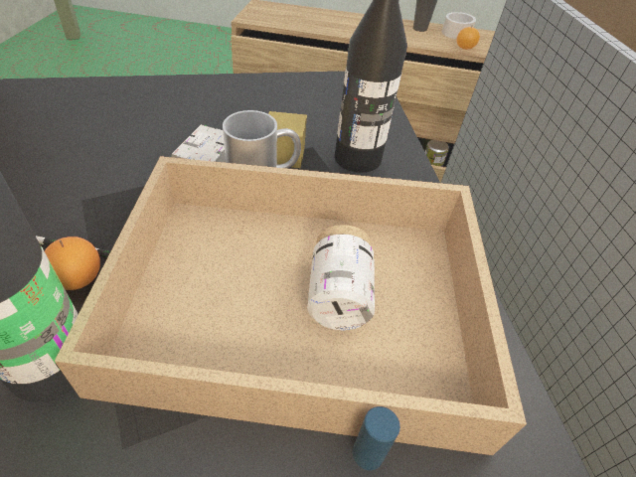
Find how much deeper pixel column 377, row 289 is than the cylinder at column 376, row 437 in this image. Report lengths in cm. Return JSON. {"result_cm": 19.1}
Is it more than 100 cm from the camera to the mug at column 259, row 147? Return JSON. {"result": false}
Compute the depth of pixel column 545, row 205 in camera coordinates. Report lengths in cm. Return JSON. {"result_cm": 82.4}
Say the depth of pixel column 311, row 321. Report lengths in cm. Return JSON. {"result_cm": 51.4}
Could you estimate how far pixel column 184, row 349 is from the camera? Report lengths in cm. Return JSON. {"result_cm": 47.5}
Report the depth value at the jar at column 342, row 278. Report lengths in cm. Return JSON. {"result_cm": 46.9}
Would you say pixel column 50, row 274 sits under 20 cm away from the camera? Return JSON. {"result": false}
